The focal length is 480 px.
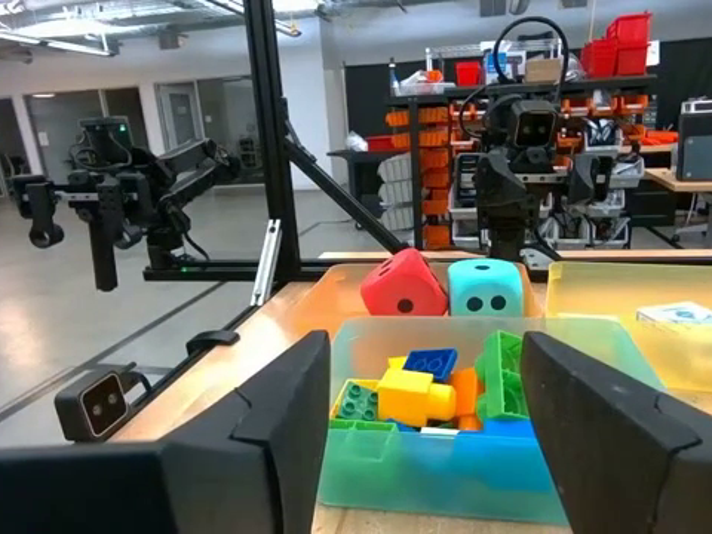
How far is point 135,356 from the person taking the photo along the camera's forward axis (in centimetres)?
251.8

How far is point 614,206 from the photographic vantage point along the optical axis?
2040 millimetres

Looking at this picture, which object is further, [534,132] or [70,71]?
[70,71]

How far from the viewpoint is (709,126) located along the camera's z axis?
194.9 cm

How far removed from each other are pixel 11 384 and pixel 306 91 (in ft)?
12.43

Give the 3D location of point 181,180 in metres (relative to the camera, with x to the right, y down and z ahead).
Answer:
(-0.318, -0.159, 0.903)

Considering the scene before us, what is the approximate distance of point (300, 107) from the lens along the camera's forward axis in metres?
5.11

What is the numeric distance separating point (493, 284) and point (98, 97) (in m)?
5.83

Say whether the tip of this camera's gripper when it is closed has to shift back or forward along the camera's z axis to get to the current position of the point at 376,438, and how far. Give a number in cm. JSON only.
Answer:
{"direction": "forward", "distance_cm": 18.3}

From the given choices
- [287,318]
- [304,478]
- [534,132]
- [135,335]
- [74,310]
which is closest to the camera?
[304,478]

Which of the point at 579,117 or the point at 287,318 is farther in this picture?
the point at 579,117

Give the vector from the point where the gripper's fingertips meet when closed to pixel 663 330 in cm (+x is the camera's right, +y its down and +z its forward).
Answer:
(25.3, 3.6, 29.6)

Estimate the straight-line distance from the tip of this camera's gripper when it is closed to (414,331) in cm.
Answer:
34.9

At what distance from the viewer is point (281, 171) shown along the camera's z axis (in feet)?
2.54

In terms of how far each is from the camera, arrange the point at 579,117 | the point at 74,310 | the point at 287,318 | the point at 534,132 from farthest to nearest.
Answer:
1. the point at 74,310
2. the point at 579,117
3. the point at 287,318
4. the point at 534,132

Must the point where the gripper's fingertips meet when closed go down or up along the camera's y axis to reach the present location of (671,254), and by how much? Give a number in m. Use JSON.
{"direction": "up", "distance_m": 0.040}

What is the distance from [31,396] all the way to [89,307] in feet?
3.83

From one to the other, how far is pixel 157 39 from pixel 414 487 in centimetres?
580.0

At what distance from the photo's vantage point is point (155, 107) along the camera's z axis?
5.25 m

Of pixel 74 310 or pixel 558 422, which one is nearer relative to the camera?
pixel 558 422

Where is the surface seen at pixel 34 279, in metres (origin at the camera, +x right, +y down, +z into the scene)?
(-2.569, 0.102, 3.996)

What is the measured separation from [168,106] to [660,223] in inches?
190.66

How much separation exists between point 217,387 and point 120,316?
9.649 feet

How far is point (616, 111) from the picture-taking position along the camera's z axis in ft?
6.54

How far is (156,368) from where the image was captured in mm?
2369

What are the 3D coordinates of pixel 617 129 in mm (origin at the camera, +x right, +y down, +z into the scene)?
(1137, -596, 2019)

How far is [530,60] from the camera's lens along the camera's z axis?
2.08 m
